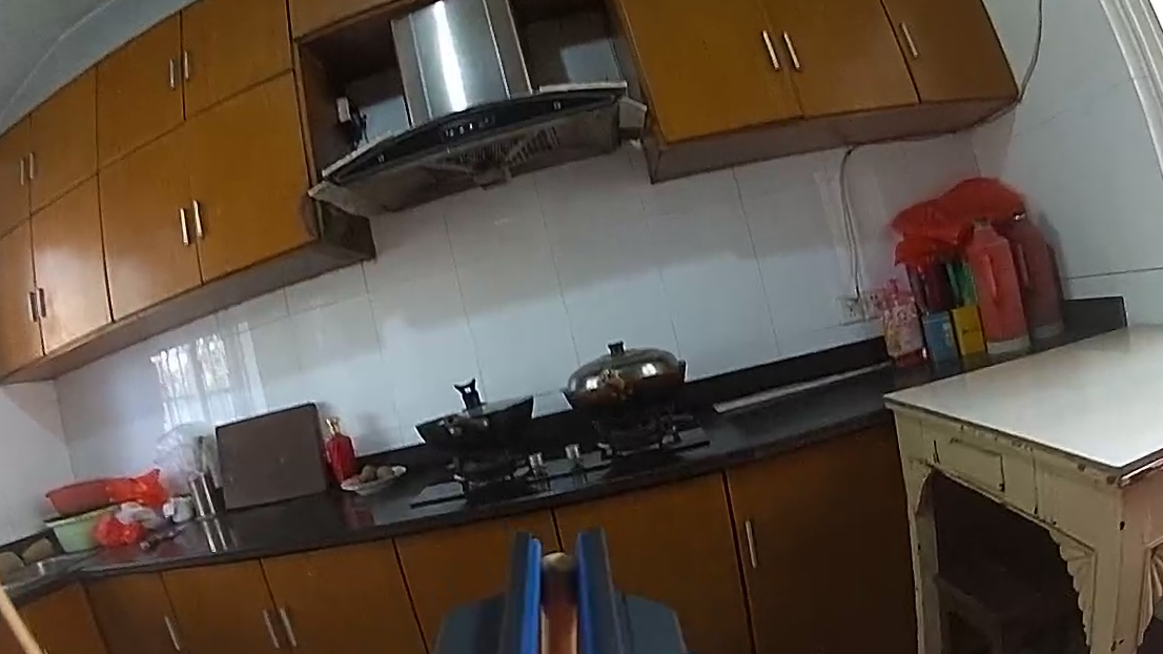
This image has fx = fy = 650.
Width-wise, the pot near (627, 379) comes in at 15 centimeters.
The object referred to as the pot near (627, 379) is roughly 28 centimeters long.
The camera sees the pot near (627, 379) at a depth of 152 centimeters.
